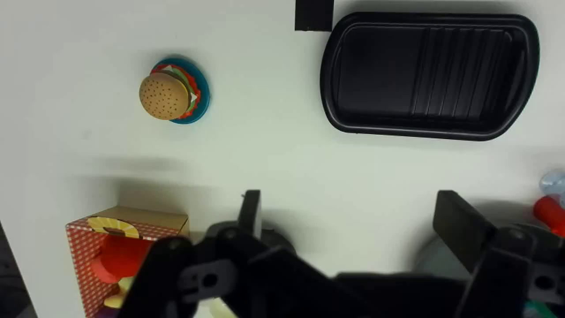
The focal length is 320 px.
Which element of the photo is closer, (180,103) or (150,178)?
(180,103)

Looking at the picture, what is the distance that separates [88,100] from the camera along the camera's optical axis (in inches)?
21.02

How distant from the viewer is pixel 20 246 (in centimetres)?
70.1

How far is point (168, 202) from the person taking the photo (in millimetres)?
590

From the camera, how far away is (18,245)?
2.296 feet

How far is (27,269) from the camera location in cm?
72.7

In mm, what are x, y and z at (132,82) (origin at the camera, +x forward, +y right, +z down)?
(510, -240, -122)

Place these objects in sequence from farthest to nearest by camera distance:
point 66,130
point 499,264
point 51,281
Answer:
point 51,281, point 66,130, point 499,264

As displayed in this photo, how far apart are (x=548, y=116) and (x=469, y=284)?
47.2 centimetres

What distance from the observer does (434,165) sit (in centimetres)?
48.1

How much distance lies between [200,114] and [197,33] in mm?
116

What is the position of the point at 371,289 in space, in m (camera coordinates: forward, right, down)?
(0.090, 0.024, 0.036)

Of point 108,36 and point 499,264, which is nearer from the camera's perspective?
point 499,264

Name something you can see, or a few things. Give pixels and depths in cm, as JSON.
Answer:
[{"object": "small teal plate", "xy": [203, 99], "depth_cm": 49.0}, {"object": "black tray", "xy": [375, 75], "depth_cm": 44.3}, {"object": "toy burger", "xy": [165, 94], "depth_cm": 44.0}]

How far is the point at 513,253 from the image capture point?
3.81 inches

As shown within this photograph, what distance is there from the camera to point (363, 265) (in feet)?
1.860

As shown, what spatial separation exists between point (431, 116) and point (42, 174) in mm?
687

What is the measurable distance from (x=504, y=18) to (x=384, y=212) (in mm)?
304
